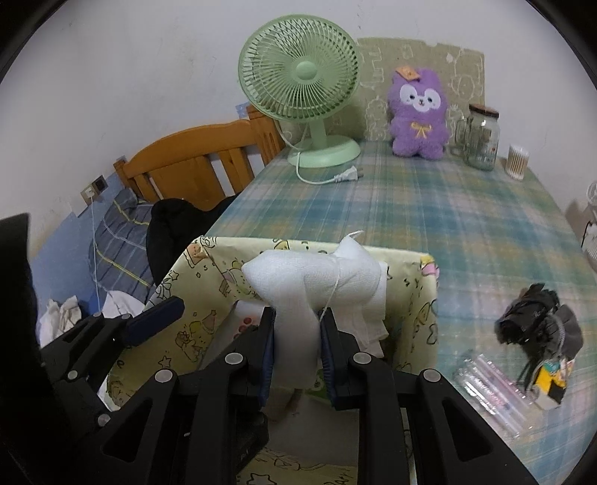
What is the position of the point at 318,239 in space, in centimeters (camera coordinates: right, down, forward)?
(3.0, -2.3, 30.5)

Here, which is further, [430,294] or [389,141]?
[389,141]

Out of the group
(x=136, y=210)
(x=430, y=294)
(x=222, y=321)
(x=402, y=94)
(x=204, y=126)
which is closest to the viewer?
(x=430, y=294)

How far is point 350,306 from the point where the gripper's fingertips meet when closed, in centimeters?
3.1

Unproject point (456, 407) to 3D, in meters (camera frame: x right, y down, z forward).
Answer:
(0.051, 0.048, 0.048)

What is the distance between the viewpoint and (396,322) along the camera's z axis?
0.164 metres

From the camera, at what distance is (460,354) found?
0.526ft

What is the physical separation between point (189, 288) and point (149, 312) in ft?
0.189

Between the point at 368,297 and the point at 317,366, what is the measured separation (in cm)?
5.1

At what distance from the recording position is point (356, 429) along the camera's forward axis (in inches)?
5.49

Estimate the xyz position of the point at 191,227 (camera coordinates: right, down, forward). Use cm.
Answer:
(-36.4, -10.3, 73.5)

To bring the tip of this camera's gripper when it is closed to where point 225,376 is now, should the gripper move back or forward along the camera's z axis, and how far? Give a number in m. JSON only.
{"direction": "back", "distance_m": 0.061}

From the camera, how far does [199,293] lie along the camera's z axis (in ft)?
0.641

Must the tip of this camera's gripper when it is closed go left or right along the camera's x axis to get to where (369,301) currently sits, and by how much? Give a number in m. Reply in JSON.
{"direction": "right", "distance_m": 0.044}

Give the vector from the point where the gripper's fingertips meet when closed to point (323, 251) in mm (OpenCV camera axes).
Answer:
(17, -40, 26)

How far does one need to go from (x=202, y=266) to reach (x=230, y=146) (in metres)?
0.578

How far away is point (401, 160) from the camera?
423mm

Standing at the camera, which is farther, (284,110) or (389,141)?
(389,141)

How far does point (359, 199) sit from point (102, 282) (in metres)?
0.944

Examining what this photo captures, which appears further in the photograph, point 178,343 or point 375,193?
point 375,193

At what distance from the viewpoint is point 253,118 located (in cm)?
53.9

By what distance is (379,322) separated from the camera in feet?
0.474

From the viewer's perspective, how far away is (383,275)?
0.138 m

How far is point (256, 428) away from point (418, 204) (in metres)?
0.351

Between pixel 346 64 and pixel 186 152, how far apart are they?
25.16 inches

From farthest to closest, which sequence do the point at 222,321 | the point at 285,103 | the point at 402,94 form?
1. the point at 402,94
2. the point at 285,103
3. the point at 222,321

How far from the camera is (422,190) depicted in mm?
338
